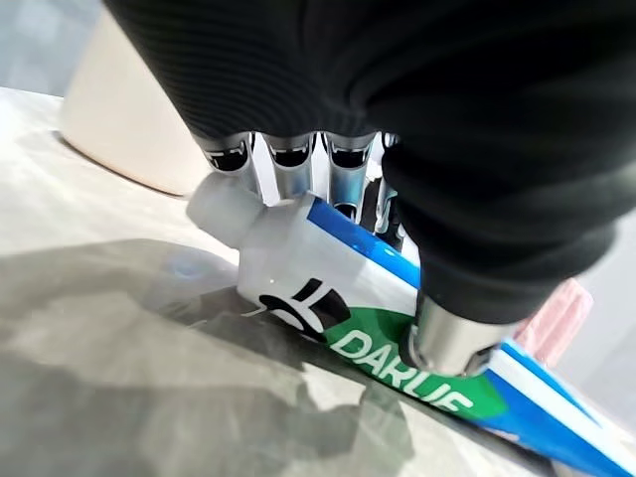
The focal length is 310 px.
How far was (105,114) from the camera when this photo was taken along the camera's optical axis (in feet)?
0.543

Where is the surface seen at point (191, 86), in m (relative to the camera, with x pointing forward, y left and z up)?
(0.068, 0.029, 0.037)

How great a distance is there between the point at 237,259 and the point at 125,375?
0.102m

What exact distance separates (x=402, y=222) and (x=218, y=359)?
0.201ft

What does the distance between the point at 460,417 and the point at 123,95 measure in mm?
233

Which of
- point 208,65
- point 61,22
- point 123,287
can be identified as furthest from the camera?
point 61,22

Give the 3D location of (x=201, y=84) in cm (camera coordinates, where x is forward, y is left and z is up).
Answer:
(6.7, 2.7, 3.7)

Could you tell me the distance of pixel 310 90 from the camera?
6.5 cm

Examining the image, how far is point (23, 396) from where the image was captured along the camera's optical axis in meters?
0.051

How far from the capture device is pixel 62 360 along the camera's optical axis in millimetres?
61

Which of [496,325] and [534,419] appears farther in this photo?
[534,419]

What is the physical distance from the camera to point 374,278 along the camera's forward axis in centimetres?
11.9

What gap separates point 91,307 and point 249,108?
0.203 ft

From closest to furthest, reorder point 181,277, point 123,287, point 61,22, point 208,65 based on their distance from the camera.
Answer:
point 208,65 → point 123,287 → point 181,277 → point 61,22

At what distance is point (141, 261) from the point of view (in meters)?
0.107

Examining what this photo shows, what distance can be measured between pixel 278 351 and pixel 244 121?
2.82 inches

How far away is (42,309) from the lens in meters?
0.067

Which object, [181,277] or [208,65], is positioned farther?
[181,277]

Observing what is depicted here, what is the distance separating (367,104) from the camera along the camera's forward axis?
0.055 metres

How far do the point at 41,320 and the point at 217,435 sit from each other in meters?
0.044

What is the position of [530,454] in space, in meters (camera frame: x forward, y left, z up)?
(0.165, -0.109, -0.105)

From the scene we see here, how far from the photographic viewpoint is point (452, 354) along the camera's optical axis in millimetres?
93
